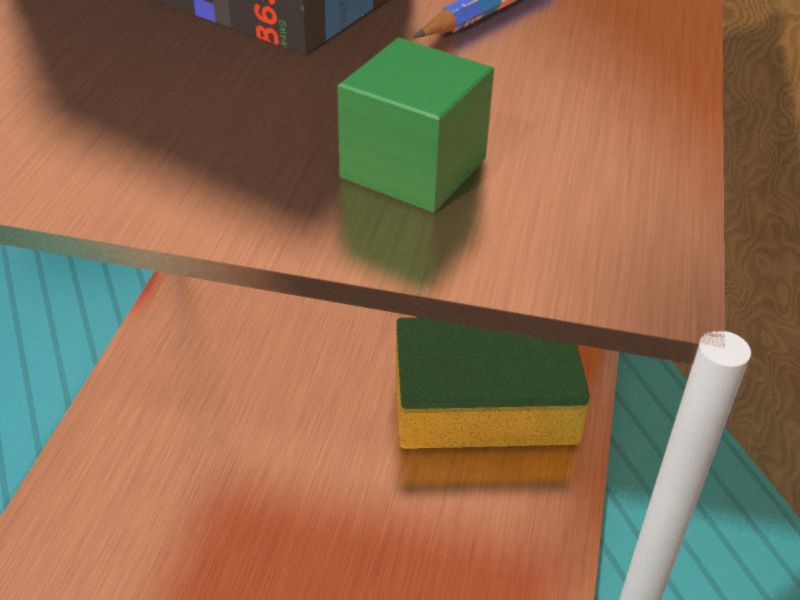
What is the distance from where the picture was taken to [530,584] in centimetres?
44.2

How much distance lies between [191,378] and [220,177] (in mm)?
284

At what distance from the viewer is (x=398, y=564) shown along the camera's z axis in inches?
17.63

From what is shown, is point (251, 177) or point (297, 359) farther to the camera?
point (297, 359)

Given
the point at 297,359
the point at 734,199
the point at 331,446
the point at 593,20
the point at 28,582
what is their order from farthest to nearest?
1. the point at 734,199
2. the point at 297,359
3. the point at 331,446
4. the point at 28,582
5. the point at 593,20

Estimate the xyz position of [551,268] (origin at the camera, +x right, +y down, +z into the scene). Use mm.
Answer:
(35, -7, 236)

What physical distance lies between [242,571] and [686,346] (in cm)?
28.1

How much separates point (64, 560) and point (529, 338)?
24.0 centimetres

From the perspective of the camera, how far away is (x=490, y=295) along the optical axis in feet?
0.749

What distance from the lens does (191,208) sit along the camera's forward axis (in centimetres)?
25.0

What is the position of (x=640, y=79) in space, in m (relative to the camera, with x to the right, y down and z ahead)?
(0.071, -0.065, 0.300)

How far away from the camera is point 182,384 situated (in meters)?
0.524

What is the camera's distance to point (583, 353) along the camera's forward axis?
1.792 feet

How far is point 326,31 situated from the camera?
310 mm

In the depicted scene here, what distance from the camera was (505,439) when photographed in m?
0.492

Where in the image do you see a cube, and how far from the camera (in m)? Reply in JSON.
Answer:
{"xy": [414, 122], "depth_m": 0.235}

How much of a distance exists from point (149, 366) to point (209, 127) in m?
0.281

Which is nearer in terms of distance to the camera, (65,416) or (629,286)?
(629,286)
